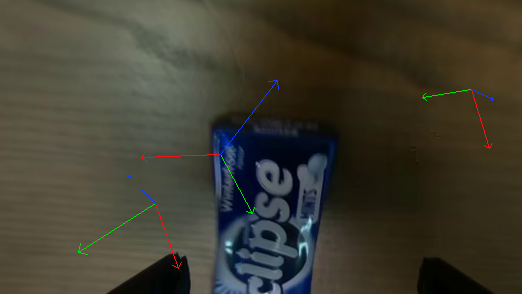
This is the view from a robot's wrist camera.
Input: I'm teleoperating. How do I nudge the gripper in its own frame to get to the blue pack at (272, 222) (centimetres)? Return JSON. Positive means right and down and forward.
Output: {"right_cm": -1.2, "down_cm": -0.4, "forward_cm": 1.1}
